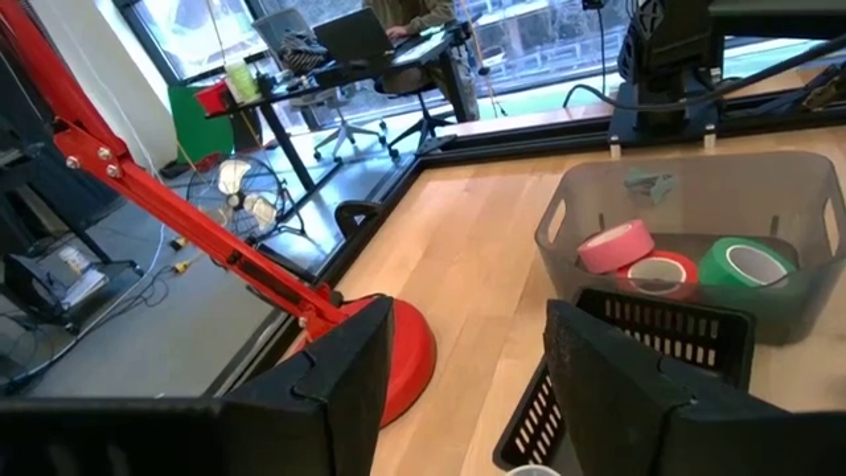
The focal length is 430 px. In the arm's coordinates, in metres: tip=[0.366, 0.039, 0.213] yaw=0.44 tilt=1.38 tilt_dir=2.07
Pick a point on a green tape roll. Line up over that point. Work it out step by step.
Green tape roll: at (742, 263)
Where the gripper would land: below the image
Error right in the image ~ 0.188 m
Error up in the image ~ 0.183 m
Image right, in the arm's axes = (cos(yaw), sin(yaw)) = (cos(0.44), sin(0.44)) = (0.905, 0.426)
Image up, in the arm's axes = (-sin(yaw), cos(yaw)) = (-0.426, 0.905)
Move = error right * image right + error up * image up = 0.188 * (0.905, 0.426) + 0.183 * (-0.426, 0.905) = (0.092, 0.246) m
New position = tip + move = (0.366, 0.039) + (0.092, 0.246) = (0.458, 0.285) m
Distance to move = sqrt(0.092**2 + 0.246**2) = 0.263 m
Lined up already (within 0.02 m)? 0.263 >= 0.02, so no
